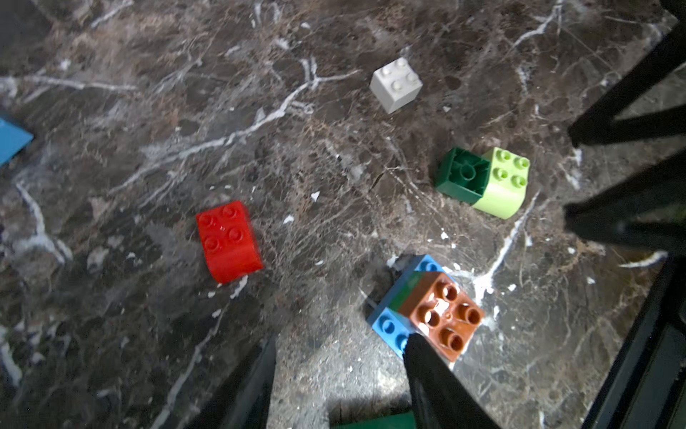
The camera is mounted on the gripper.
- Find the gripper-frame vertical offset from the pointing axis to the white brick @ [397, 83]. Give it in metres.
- The gripper's vertical error to the white brick @ [397, 83], expressed in its own frame, is 0.084 m up.
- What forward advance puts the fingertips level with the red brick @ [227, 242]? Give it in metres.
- Looks like 0.075 m.
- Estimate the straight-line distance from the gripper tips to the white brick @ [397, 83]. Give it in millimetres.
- The fingertips are 194 mm from the white brick @ [397, 83].
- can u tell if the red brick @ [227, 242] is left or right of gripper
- Easy: left.
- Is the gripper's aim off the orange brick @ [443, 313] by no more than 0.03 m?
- no
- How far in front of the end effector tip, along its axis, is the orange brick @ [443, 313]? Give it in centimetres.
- The orange brick @ [443, 313] is 2.8 cm ahead.
